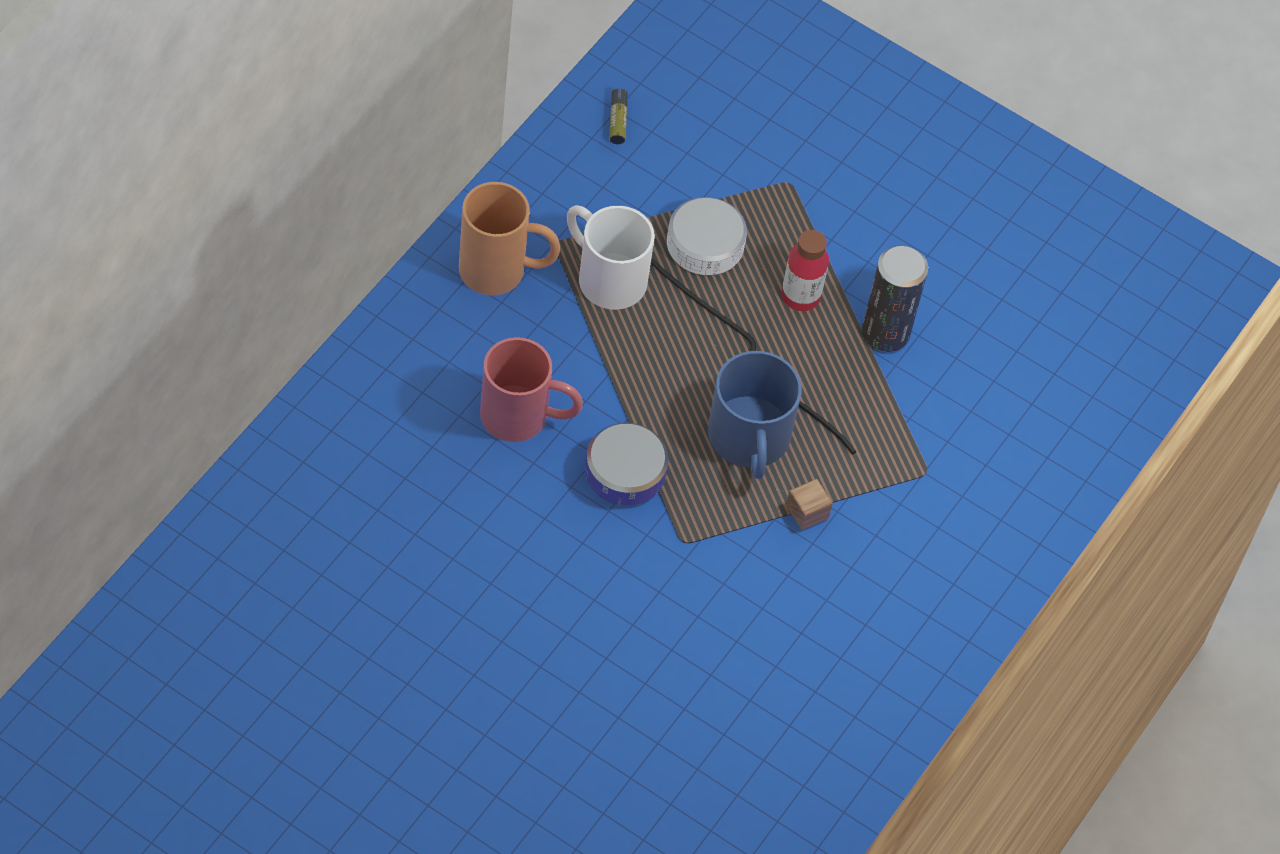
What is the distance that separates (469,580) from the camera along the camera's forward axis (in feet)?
11.59

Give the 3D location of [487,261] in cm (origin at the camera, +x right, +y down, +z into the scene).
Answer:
(-16.2, -17.6, 366.5)

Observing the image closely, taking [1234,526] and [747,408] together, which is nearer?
[747,408]

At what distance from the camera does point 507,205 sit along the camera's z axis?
3.69 meters

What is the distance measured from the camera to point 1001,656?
3.54 metres

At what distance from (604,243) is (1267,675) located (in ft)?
4.04

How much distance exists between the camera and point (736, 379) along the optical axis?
3.63 m

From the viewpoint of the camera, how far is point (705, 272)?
3.74 m

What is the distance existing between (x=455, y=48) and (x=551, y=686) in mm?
1093

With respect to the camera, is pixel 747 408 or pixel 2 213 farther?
pixel 747 408

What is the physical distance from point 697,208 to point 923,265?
0.917 ft

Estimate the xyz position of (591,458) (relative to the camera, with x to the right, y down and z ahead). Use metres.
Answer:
(-0.050, 0.033, 3.578)

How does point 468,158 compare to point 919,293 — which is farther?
point 468,158

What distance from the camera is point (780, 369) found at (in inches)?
142.11

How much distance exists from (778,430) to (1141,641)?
47.1 centimetres

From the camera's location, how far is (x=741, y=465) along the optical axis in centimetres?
362.7

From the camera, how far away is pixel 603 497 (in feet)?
11.77
